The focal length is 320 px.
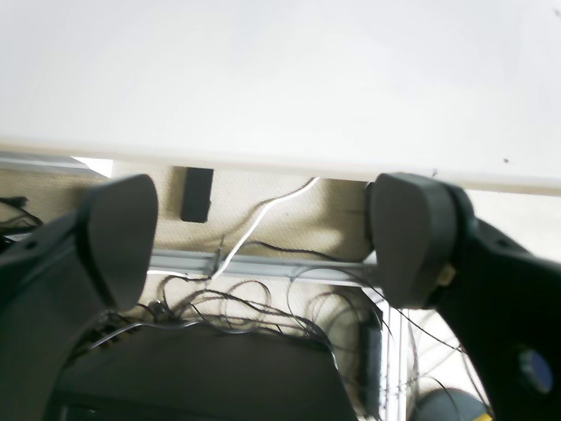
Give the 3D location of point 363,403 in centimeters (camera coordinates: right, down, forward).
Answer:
(21.0, 49.1, 80.9)

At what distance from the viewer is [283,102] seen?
183 mm

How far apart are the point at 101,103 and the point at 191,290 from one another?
0.765 m

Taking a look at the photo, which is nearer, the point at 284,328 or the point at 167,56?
the point at 167,56

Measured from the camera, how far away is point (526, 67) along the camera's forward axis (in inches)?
7.26

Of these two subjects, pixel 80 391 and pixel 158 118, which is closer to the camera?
pixel 158 118

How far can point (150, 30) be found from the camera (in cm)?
18.8

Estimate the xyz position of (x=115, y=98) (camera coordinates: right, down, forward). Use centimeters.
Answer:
(-9.7, -6.6, 18.5)

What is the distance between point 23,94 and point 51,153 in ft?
0.127

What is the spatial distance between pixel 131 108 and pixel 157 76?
24 mm

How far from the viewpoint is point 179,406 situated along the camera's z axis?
423 mm

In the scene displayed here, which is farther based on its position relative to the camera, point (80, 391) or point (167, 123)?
point (80, 391)

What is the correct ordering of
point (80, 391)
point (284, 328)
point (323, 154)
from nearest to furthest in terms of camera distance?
point (323, 154) → point (80, 391) → point (284, 328)

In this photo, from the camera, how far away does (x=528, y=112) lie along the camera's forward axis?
7.10 inches

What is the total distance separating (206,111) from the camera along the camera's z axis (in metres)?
0.182

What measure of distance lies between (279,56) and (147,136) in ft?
0.295

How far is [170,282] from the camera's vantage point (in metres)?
0.889

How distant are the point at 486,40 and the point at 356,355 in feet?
2.628

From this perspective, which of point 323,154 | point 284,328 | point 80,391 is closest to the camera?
point 323,154

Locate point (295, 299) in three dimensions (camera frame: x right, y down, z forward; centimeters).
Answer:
(4.0, 24.2, 86.2)

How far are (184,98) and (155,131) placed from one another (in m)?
0.025

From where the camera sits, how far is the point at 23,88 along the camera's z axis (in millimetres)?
187

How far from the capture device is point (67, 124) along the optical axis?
0.609 feet
